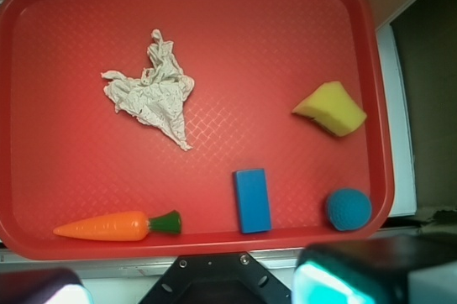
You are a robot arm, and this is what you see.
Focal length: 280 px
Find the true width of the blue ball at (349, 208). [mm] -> 43 mm.
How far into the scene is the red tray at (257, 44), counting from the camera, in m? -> 0.294 m.
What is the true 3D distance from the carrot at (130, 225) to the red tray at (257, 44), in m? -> 0.232 m.
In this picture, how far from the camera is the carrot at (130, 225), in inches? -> 10.4 in.
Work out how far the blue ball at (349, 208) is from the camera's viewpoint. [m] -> 0.261 m.
